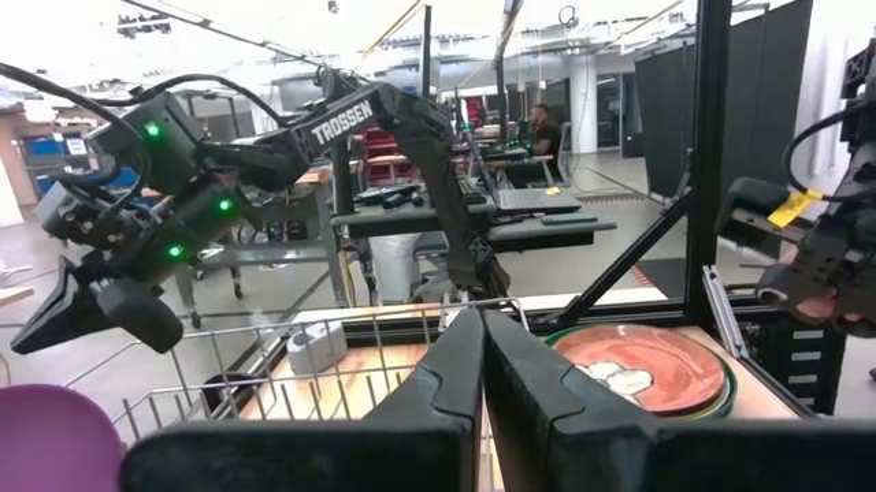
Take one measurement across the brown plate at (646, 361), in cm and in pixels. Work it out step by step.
True size ~ 20.4 cm
Opposite edges: (584, 328), (714, 399)
Size in pixels = sqrt((714 - 584)**2 + (399 - 328)**2) = 148 px
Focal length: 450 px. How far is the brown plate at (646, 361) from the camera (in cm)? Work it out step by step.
Depth = focal length * true size / size in pixels = 450 * 20.4 / 148 = 62.0 cm
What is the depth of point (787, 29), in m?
2.862
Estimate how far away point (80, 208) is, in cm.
33.2
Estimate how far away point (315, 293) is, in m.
3.428
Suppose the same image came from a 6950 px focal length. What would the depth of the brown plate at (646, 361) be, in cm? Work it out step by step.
Depth = focal length * true size / size in pixels = 6950 * 20.4 / 148 = 958.0 cm
